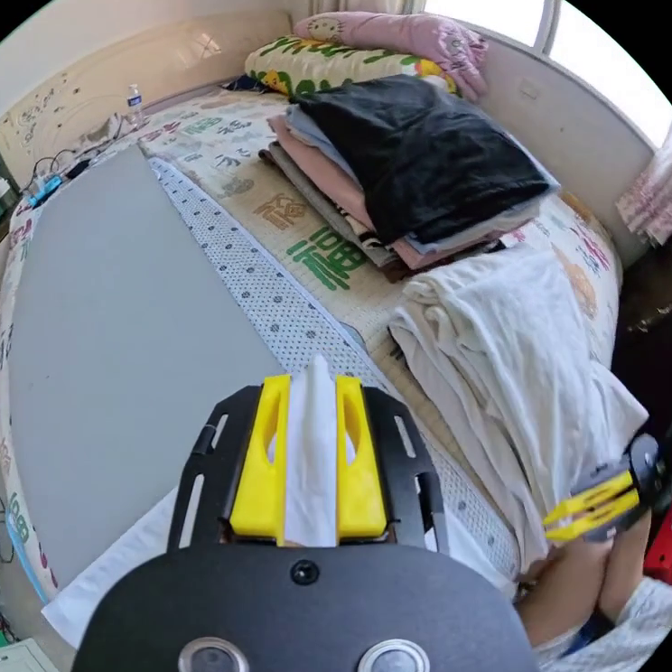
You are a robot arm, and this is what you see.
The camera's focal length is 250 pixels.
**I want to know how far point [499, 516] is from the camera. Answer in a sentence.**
From the look of it, point [499, 516] is 0.228 m from the camera.

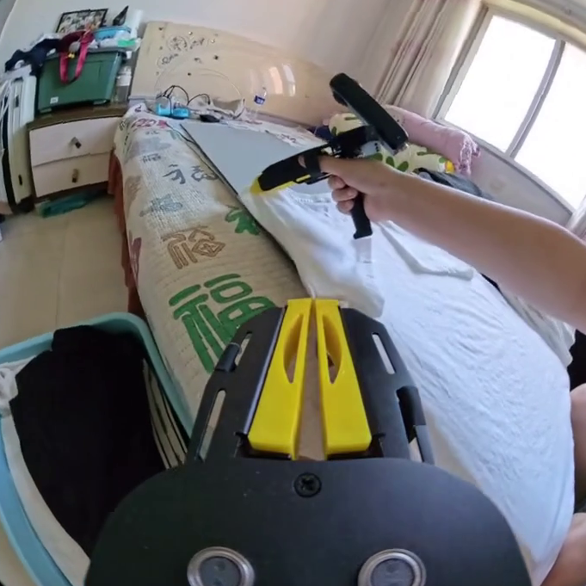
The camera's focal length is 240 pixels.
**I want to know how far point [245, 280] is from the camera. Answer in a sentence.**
From the look of it, point [245, 280] is 0.280 m from the camera.

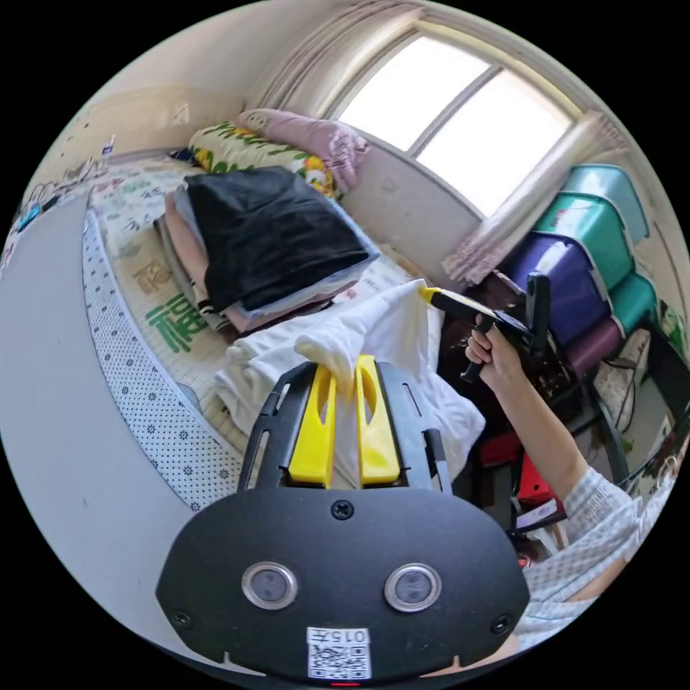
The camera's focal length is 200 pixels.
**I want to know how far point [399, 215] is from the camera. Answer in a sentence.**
From the look of it, point [399, 215] is 1.553 m from the camera.

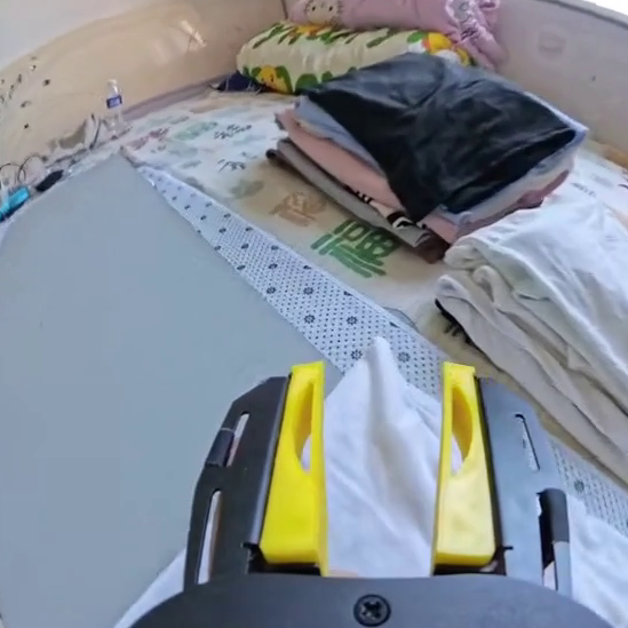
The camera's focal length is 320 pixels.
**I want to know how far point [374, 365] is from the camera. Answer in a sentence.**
From the look of it, point [374, 365] is 0.257 m from the camera.

